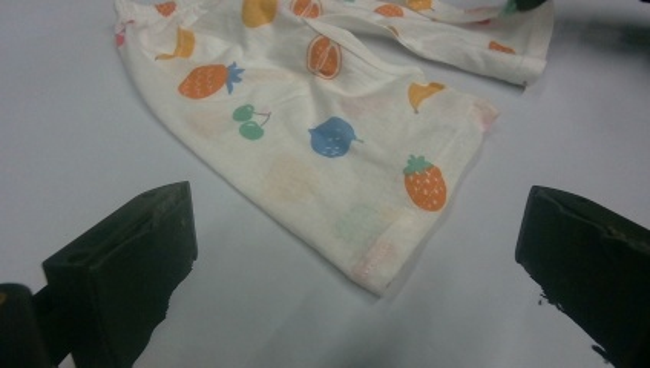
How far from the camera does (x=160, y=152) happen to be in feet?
0.590

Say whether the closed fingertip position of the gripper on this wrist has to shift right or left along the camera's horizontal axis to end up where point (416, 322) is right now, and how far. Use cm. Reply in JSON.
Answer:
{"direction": "right", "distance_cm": 2.7}

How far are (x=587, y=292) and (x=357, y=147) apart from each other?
5.29 inches

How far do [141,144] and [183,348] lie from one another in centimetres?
11.3

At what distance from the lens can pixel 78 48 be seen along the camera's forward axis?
23.3 centimetres

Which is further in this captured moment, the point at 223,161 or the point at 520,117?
the point at 520,117

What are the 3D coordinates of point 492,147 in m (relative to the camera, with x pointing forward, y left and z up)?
(0.203, -0.104, 0.022)

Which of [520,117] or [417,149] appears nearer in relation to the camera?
[417,149]

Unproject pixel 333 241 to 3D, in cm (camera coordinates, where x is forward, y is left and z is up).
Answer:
(15.5, -0.5, -2.7)

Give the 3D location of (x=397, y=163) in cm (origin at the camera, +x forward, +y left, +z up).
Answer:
(18.0, -4.0, 1.1)

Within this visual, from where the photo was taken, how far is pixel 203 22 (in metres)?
0.244

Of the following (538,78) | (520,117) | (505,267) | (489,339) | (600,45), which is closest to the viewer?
(489,339)

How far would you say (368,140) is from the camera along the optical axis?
191 millimetres

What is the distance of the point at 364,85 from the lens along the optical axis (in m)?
0.217

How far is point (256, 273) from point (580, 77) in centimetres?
29.0

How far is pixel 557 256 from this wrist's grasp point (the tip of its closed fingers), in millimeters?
58

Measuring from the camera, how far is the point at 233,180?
172 millimetres

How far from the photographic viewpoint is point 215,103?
20.5 centimetres

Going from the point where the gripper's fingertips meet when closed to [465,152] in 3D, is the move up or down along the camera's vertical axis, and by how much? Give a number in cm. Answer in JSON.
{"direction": "up", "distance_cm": 2.4}

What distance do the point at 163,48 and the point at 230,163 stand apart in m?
0.120

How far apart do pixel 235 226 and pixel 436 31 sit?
0.245 meters

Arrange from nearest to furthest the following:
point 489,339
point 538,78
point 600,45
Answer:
point 489,339
point 538,78
point 600,45

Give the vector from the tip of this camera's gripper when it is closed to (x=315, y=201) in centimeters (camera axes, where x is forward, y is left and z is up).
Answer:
(5.5, 1.5, -0.2)

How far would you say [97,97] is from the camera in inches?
8.01

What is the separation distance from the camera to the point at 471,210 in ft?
0.566

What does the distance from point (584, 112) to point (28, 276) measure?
1.097ft

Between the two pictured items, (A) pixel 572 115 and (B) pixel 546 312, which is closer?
(B) pixel 546 312
